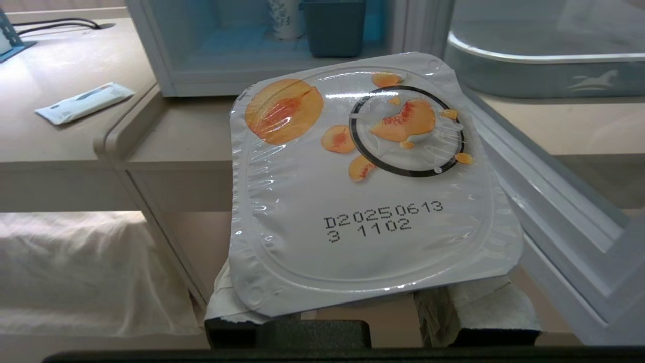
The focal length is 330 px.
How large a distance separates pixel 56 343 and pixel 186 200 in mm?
696

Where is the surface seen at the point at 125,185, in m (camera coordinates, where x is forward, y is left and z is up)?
(0.446, 0.270, -0.006)

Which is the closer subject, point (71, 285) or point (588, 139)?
point (588, 139)

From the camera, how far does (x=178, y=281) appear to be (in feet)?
2.468

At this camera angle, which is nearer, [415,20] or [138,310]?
[415,20]

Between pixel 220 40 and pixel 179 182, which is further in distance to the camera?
pixel 220 40

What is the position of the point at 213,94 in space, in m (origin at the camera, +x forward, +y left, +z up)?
(0.493, 0.164, 0.132)

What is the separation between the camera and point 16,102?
550 millimetres

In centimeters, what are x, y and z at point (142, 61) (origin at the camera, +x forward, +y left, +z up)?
(66.6, 36.8, 24.6)

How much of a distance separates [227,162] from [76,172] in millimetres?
210

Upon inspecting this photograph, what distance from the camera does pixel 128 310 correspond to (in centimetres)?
75.7

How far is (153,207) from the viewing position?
481 mm

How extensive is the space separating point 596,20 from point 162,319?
1121 millimetres

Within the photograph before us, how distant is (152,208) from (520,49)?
2.234 feet

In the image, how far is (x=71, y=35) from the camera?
0.846 metres

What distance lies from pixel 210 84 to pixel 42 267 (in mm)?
663

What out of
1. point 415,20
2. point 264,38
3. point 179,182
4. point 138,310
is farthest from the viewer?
point 138,310

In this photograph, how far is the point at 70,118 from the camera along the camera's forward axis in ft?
1.579

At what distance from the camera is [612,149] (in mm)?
376

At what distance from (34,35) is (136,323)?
0.787m

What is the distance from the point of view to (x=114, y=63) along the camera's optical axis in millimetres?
666

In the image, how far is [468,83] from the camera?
1.644 feet

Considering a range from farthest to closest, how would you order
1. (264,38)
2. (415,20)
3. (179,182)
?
1. (264,38)
2. (179,182)
3. (415,20)
